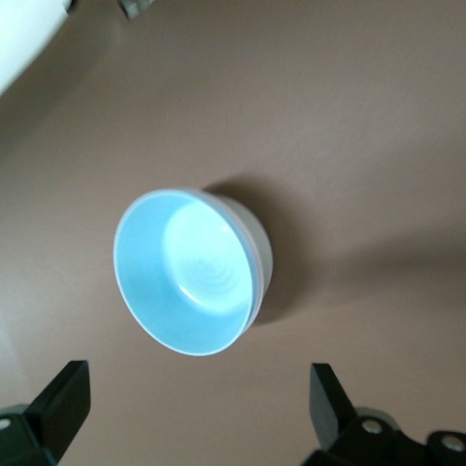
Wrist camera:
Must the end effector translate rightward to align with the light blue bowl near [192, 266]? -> No
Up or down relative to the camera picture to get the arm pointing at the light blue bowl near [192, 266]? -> Up
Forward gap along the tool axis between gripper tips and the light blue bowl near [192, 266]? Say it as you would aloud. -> Fifteen centimetres
